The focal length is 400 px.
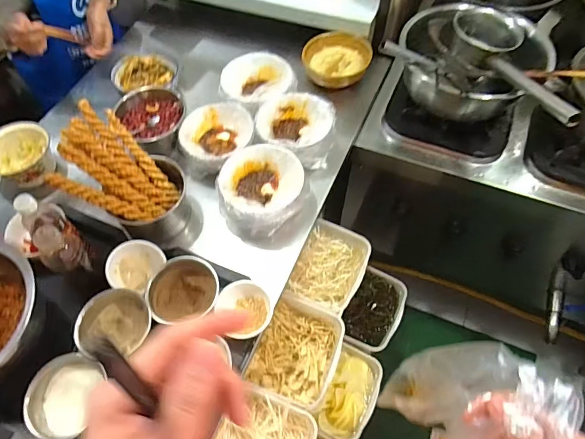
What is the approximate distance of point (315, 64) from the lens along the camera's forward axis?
1103mm

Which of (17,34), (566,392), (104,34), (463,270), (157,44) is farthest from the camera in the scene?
(463,270)

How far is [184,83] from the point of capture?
1136mm

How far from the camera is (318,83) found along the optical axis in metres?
1.10

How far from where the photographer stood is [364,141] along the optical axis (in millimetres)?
1129

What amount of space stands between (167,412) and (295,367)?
2.088 feet

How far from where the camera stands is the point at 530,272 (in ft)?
4.45

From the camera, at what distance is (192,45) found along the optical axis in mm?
1208

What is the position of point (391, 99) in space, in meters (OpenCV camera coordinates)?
(0.241, -0.293, 1.034)

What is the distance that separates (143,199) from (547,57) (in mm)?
900

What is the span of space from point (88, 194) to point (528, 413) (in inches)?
30.08

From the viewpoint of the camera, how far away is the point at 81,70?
3.955ft

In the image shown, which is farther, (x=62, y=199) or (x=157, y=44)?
(x=157, y=44)

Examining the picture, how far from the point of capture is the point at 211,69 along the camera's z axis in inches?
45.80

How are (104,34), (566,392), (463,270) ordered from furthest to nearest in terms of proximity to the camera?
(463,270)
(104,34)
(566,392)

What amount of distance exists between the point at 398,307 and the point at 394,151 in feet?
1.33

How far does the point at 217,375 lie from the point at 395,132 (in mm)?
933

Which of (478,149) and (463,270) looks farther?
(463,270)

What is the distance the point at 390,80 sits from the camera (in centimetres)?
110.0

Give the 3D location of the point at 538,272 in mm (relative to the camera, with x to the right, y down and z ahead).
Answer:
(785, 175, 1343)

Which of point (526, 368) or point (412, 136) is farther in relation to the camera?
point (412, 136)

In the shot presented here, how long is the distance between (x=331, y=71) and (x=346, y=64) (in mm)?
42

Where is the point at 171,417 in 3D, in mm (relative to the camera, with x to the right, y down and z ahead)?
(-63, 103, 198)
